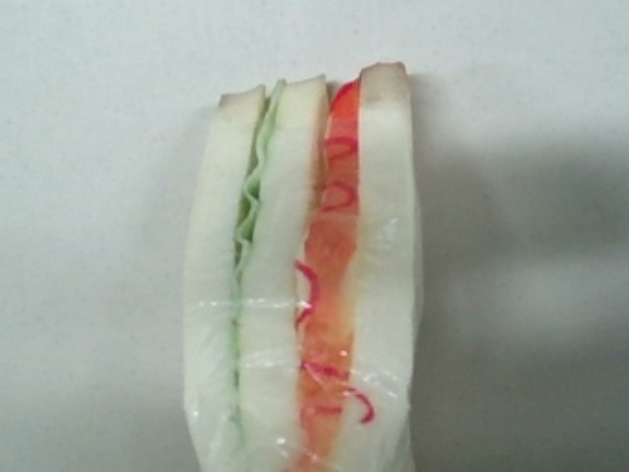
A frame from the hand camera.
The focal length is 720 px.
- the spot at <626, 424> camera depth (centimetres): 20
- nearer of the spot at <552, 172> and the sandwich near <305, 349>: sandwich near <305, 349>
